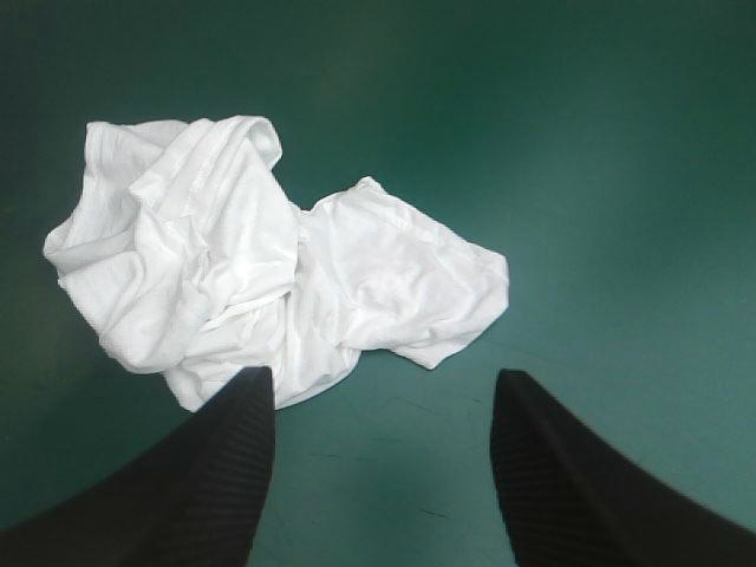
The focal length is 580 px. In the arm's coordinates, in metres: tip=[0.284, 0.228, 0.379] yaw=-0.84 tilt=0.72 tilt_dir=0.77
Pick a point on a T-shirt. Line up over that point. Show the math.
T-shirt: at (272, 277)
Spot straight below the gripper: (388, 456)
Error right in the image ≈ -0.084 m
Error up in the image ≈ 0.119 m
Image right, in the arm's axes = (cos(yaw), sin(yaw)) = (cos(-0.84), sin(-0.84)) = (0.667, -0.745)
Image up, in the arm's axes = (-sin(yaw), cos(yaw)) = (0.745, 0.667)
Move = error right × image right + error up × image up = -0.084 × (0.667, -0.745) + 0.119 × (0.745, 0.667) = (0.033, 0.142) m
Goal = tip + move = (0.284, 0.228) + (0.033, 0.142) = (0.317, 0.370) m
Length of the move = √(0.033² + 0.142²) = 0.146 m
Lined up before the move (within 0.02 m)? 0.146 ≥ 0.02, so no
